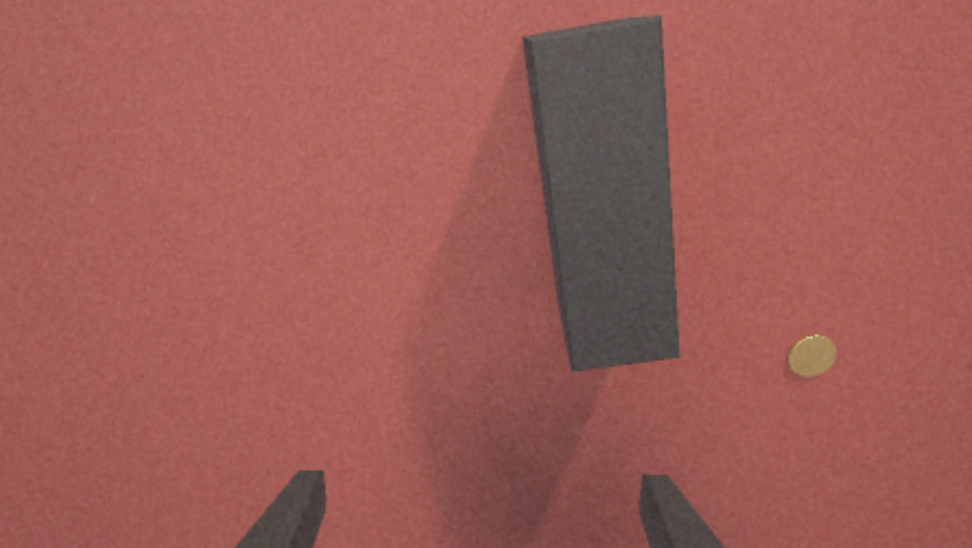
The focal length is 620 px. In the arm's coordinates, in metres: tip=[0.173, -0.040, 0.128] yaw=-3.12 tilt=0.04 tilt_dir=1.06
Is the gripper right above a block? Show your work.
Block: pixel (606, 188)
Where the gripper would land: (492, 259)
Gap right in the picture ≈ 0.032 m
Gap up in the picture ≈ 0.041 m
Picture right, in the arm's axes = (cos(yaw), sin(yaw)) = (cos(-3.12), sin(-3.12)) = (-1.000, -0.022)
Picture up, in the arm's axes = (-sin(yaw), cos(yaw)) = (0.022, -1.000)
Move = gap right * picture right + gap up * picture up = 0.032 * (-1.000, -0.022) + 0.041 * (0.022, -1.000) = (-0.031, -0.042) m
Goal = tip + move = (0.173, -0.040) + (-0.031, -0.042) = (0.142, -0.082) m
Distance to move = sqrt((-0.031)^2 + (-0.042)^2) = 0.052 m
Lined up (within 0.02 m)? 0.052 >= 0.02, so no
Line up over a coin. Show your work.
Coin: pixel (811, 354)
Where the gripper would land: (492, 259)
Gap right in the picture ≈ 0.129 m
Gap up in the picture ≈ -0.038 m
Picture right, in the arm's axes = (cos(yaw), sin(yaw)) = (cos(-3.12), sin(-3.12)) = (-1.000, -0.022)
Picture up, in the arm's axes = (-sin(yaw), cos(yaw)) = (0.022, -1.000)
Move = gap right * picture right + gap up * picture up = 0.129 * (-1.000, -0.022) + (-0.038) * (0.022, -1.000) = (-0.130, 0.035) m
Goal = tip + move = (0.173, -0.040) + (-0.130, 0.035) = (0.043, -0.005) m
Distance to move = sqrt((-0.130)^2 + 0.035^2) = 0.135 m
Lined up before moving (within 0.02 m)? 0.135 >= 0.02, so no
